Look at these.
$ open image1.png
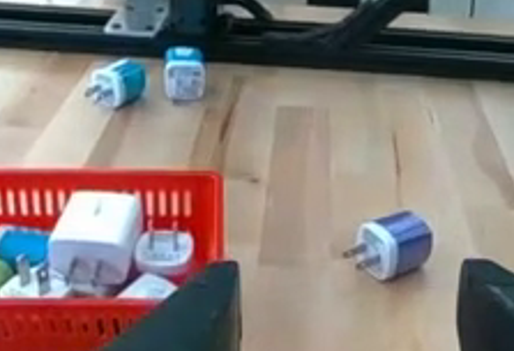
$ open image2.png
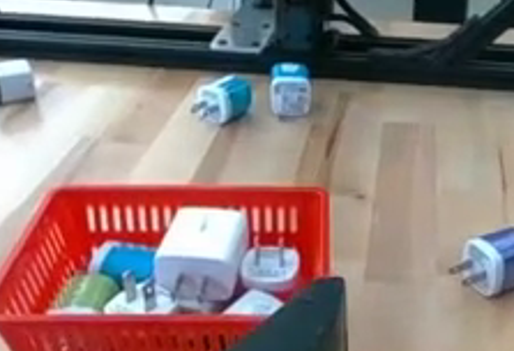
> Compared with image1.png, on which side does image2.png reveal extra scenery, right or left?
left
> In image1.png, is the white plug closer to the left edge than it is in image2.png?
yes
